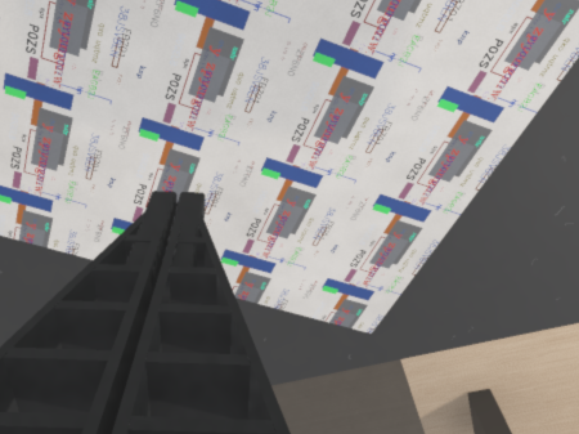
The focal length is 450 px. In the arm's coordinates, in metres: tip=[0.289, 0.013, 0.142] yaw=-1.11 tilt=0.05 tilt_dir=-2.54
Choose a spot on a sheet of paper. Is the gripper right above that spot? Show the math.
Sheet of paper: pixel (184, 57)
Going straight down, the gripper lands at: (199, 110)
Gap right in the image ≈ -0.006 m
Gap up in the image ≈ 0.025 m
Image right, in the arm's axes = (cos(yaw), sin(yaw)) = (cos(-1.11), sin(-1.11)) = (0.445, -0.896)
Image up, in the arm's axes = (-sin(yaw), cos(yaw)) = (0.896, 0.445)
Move = gap right × image right + gap up × image up = -0.006 × (0.445, -0.896) + 0.025 × (0.896, 0.445) = (0.020, 0.017) m
New position = tip + move = (0.289, 0.013) + (0.020, 0.017) = (0.309, 0.030) m
Distance to move = √(0.020² + 0.017²) = 0.026 m
Lined up (within 0.02 m)? 0.026 ≥ 0.02, so no
